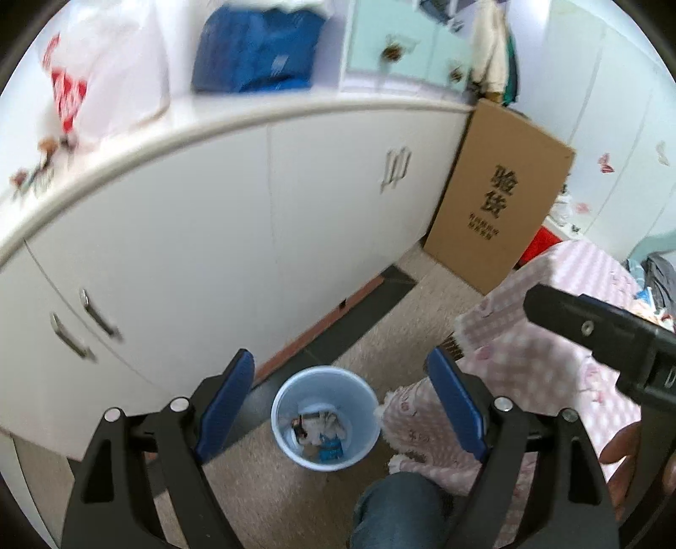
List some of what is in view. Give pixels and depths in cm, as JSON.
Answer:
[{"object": "pale blue trash bin", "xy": [324, 418], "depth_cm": 72.9}, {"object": "cardboard box", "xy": [497, 211], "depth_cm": 92.7}]

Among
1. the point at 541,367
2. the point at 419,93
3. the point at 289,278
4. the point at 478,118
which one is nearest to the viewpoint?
the point at 541,367

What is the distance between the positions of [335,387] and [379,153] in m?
0.61

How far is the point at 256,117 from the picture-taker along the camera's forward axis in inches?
11.66

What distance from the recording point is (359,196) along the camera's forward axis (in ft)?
2.04

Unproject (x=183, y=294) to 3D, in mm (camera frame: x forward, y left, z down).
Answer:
(389, 269, 21)

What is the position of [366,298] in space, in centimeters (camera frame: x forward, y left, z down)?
(108.7, -10.8, 7.0)

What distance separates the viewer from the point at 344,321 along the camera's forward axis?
3.303 ft

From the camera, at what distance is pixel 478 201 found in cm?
96.8

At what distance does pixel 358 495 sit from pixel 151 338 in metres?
0.71

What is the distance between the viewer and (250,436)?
67.7 centimetres

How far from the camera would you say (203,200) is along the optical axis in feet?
1.05

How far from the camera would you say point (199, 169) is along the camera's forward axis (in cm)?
28.5

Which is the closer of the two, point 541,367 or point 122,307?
point 541,367

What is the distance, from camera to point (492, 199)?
3.015 ft

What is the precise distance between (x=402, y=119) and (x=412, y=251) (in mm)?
844

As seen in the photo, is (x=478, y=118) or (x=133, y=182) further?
(x=478, y=118)

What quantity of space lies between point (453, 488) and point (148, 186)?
0.54 meters
